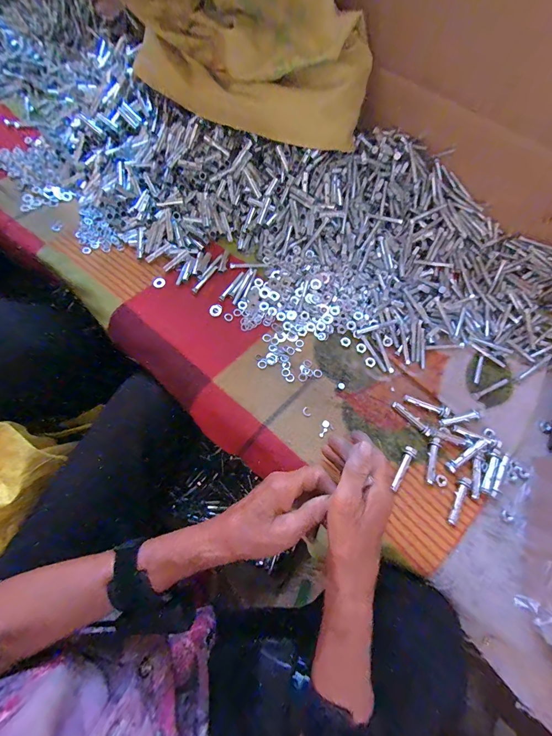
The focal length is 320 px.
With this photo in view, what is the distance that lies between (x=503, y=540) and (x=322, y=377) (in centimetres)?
27.7

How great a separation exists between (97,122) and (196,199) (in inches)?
8.07

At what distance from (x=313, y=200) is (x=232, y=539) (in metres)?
0.461

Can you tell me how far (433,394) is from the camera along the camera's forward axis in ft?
1.371

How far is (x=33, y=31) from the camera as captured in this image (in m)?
0.583

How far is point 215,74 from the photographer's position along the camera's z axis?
46.2cm

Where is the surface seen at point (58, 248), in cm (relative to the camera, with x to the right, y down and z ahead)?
(-32.8, -18.1, 48.2)

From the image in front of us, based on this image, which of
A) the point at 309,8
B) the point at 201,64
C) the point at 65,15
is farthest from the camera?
the point at 65,15

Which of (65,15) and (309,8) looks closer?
(309,8)

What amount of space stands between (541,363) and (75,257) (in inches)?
26.89

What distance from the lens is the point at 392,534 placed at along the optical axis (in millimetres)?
359

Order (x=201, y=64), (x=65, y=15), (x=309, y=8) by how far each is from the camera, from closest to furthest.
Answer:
(x=309, y=8), (x=201, y=64), (x=65, y=15)

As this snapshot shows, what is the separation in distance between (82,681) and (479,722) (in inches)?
23.59

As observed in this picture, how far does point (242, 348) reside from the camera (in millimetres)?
434

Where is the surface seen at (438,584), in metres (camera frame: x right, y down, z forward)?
(0.178, 0.236, 0.349)

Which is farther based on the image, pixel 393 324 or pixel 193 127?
pixel 193 127

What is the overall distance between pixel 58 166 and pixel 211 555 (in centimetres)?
63.9

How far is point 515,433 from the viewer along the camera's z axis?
16.10 inches

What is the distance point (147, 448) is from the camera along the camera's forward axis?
50.0cm

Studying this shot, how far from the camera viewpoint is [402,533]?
0.361 m

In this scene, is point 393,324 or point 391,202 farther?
point 391,202

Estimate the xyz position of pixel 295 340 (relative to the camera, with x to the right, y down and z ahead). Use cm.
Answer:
(2.7, -3.8, 44.6)

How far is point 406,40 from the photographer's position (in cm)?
48.5
